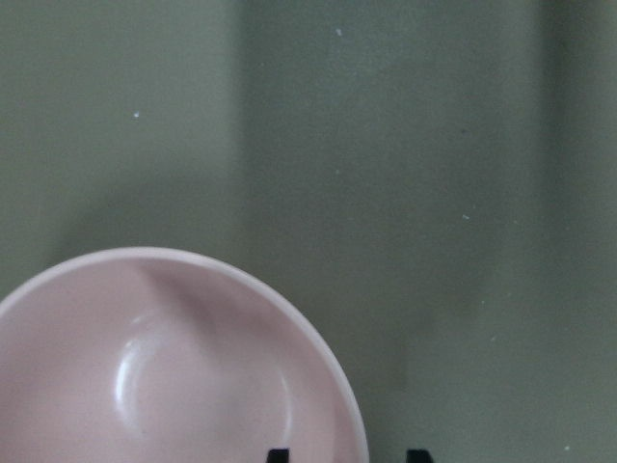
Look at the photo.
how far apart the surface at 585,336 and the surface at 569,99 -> 9.5 cm.
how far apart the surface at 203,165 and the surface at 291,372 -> 9.3 cm.
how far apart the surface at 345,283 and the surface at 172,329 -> 7.4 cm.
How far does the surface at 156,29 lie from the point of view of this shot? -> 18.9 cm.
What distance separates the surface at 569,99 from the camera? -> 17.8 cm.
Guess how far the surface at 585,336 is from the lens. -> 18.0 cm.
